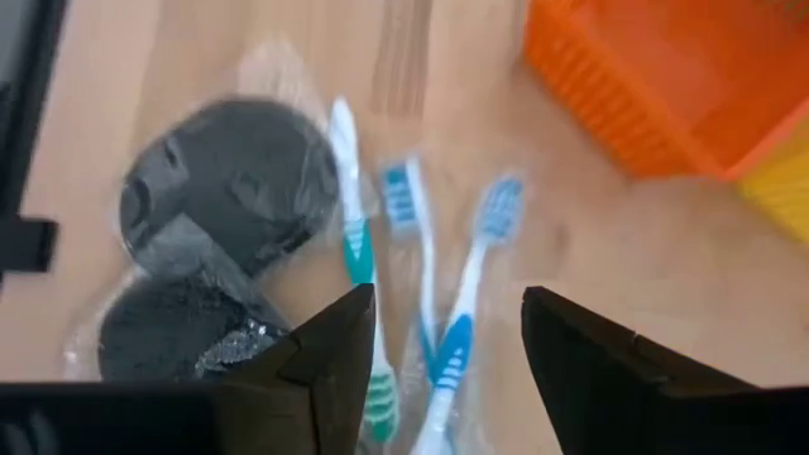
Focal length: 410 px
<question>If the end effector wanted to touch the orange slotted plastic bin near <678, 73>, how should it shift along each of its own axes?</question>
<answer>13.0cm to the right, then 5.7cm up, then 12.9cm forward</answer>
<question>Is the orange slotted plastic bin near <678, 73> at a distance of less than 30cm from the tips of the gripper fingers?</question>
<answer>Yep</answer>
